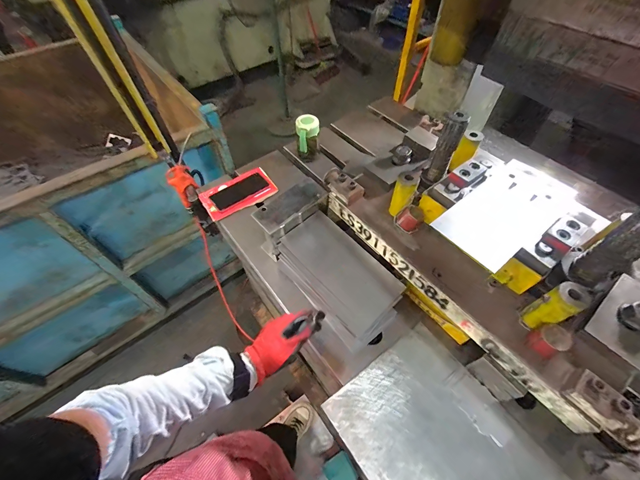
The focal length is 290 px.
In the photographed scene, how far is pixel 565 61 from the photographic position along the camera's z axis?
0.978 feet

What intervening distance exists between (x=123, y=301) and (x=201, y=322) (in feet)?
1.611

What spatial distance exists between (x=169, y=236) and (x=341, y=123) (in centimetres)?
85.6

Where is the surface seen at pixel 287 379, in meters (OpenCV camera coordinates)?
(-0.141, 0.608, 1.258)

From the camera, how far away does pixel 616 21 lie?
259 millimetres

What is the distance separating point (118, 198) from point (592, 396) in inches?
50.59

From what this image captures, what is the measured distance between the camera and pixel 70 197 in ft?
2.944

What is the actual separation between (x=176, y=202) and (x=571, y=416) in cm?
128.1

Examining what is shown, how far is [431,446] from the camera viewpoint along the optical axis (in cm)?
48.6

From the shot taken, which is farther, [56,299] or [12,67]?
[12,67]

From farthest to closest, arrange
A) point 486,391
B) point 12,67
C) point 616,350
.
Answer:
point 12,67 > point 486,391 > point 616,350

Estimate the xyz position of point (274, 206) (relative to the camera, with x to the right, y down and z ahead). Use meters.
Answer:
(-0.099, -0.073, 0.627)

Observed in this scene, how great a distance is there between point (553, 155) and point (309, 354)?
174.0 cm

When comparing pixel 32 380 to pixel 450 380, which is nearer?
pixel 450 380

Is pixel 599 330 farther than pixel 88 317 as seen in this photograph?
No

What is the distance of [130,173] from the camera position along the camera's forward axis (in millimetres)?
956

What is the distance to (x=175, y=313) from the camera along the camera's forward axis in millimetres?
1625

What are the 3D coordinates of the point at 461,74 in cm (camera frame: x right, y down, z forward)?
(43.2, -50.5, 88.0)

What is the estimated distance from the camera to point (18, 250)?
2.984 ft

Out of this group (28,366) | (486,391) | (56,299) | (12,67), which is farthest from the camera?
(12,67)

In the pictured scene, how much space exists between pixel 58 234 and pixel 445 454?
47.71 inches

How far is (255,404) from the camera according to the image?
1.219 metres

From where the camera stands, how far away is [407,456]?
1.580ft
